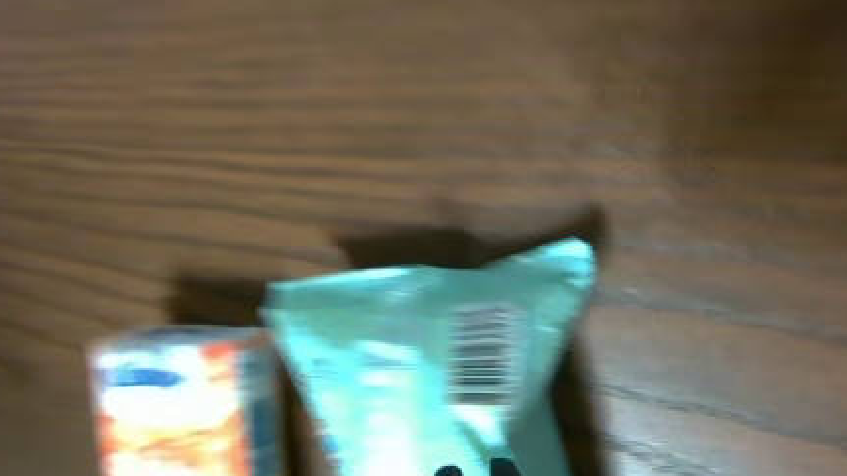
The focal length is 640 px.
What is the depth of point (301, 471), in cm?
21.1
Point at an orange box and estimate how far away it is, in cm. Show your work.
Location: (185, 402)
Opposite edges: (103, 461), (281, 444)
Span in pixels = sqrt((281 - 103)^2 + (461 - 444)^2) = 179 px
Physical span ≈ 5.5 cm
Depth = focal length * physical span / span in pixels = 640 * 5.5 / 179 = 19.7 cm
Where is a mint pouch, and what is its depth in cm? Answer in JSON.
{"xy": [421, 345], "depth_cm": 15.2}
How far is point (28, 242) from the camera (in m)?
0.24
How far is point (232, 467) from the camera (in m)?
0.18
